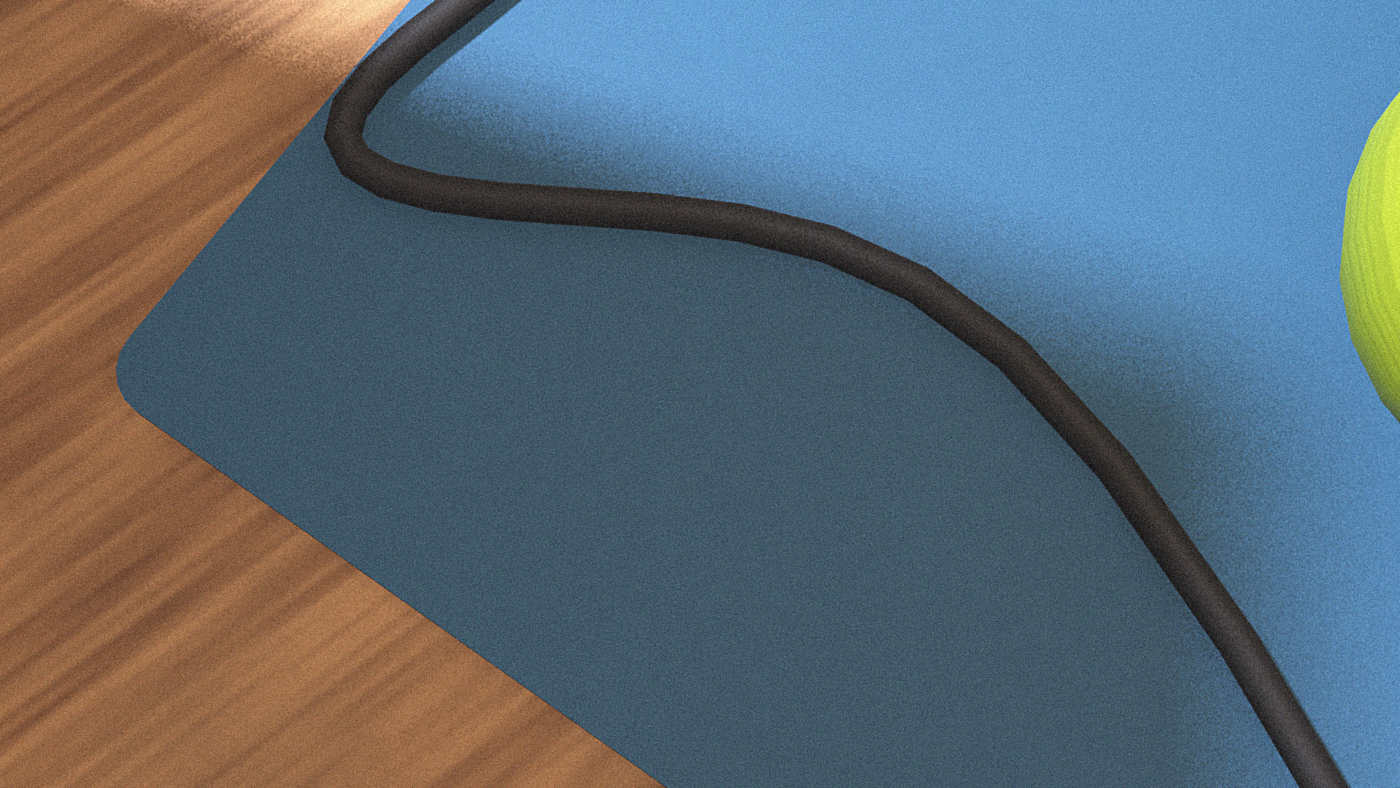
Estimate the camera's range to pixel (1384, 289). ~282 millimeters
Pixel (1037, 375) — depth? ~318 millimeters
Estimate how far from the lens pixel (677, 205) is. ~326 millimeters
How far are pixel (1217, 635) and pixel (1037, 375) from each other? ~47 millimeters
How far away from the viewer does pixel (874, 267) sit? ~323 millimeters
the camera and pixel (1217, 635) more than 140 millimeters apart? yes
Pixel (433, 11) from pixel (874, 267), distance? ~84 millimeters
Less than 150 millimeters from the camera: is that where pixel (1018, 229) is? no
